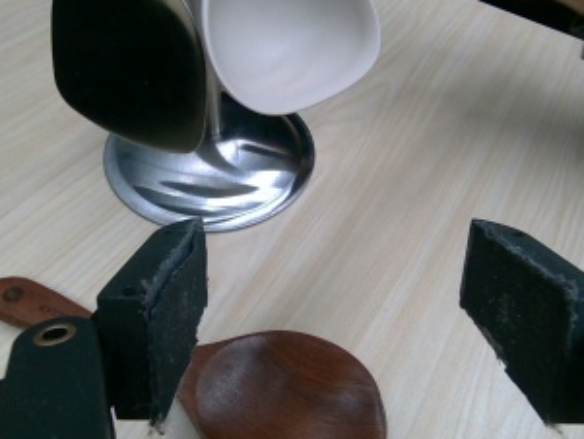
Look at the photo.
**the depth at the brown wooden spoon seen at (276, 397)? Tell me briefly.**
I'd say 19.7 cm.

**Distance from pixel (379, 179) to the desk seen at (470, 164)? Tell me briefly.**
Around 7.8 cm, point to point.

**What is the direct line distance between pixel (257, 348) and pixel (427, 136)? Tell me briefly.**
That's roughly 22.4 cm.

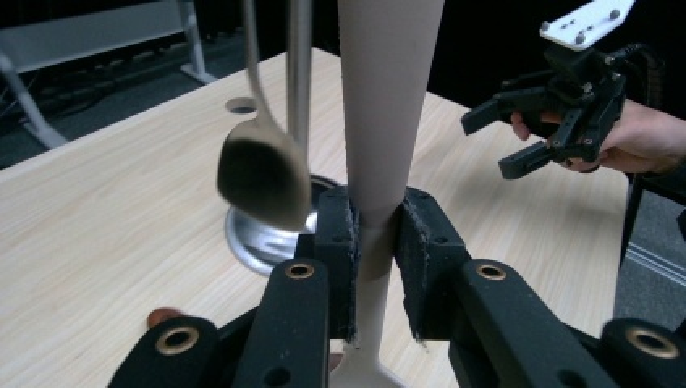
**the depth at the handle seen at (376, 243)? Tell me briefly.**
I'd say 10.1 cm.

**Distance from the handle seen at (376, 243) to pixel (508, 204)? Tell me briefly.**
Around 38.2 cm, point to point.

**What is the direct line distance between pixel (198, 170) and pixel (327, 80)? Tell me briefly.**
That's roughly 29.2 cm.

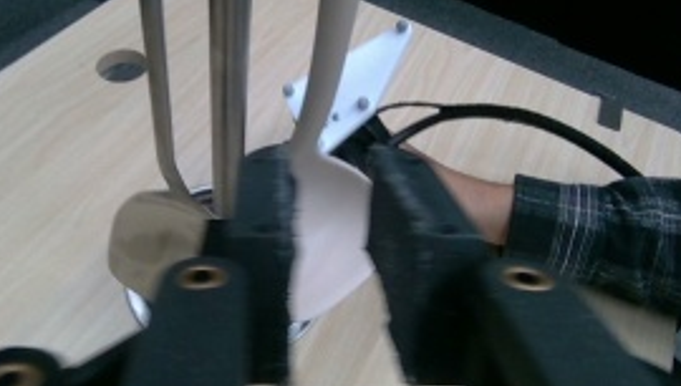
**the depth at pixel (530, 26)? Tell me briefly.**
I'd say 150.7 cm.

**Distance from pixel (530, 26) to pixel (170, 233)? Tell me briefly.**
Around 145.8 cm, point to point.

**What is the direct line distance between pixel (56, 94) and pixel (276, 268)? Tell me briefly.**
That's roughly 47.5 cm.

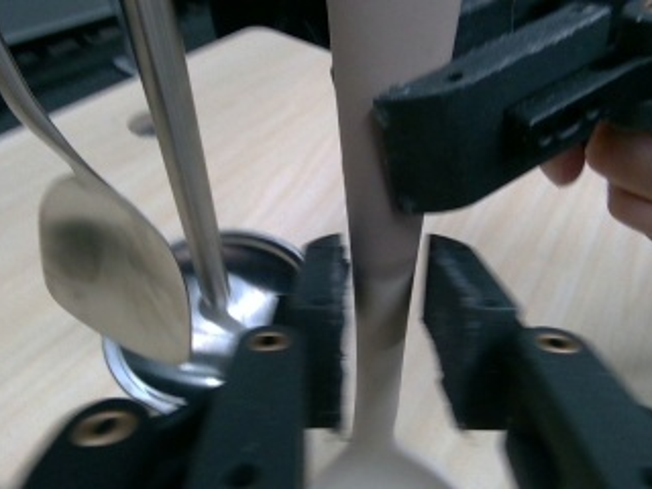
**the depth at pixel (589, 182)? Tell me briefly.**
I'd say 42.0 cm.

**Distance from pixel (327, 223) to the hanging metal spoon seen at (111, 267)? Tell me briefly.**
Around 21.2 cm, point to point.

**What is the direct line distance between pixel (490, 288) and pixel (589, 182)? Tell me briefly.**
That's roughly 41.6 cm.

